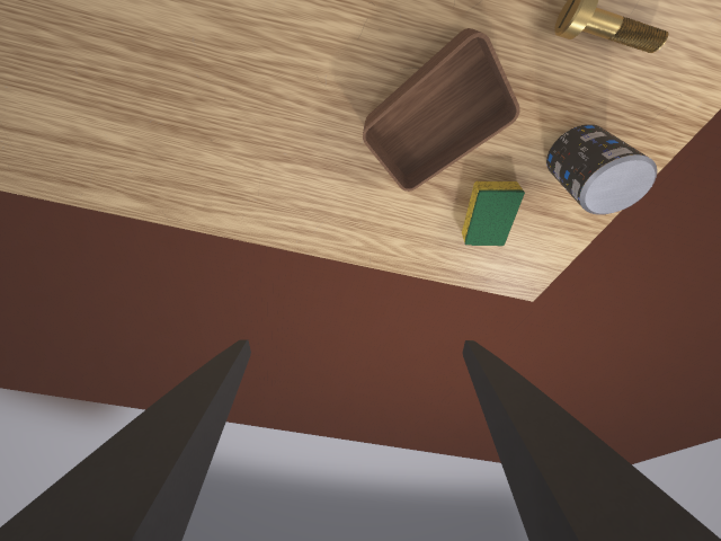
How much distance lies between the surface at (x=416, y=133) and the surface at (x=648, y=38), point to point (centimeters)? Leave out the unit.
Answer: 25.1
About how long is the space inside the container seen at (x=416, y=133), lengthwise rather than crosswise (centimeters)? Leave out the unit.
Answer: 15.8
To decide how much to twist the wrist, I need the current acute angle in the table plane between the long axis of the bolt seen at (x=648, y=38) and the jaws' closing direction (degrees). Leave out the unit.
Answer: 12
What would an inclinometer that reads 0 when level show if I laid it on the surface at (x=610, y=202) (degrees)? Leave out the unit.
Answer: 0
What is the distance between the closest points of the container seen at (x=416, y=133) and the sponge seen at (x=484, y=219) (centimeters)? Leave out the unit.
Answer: 7.0
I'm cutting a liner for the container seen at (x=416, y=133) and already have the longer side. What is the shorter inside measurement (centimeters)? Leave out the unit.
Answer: 10.0
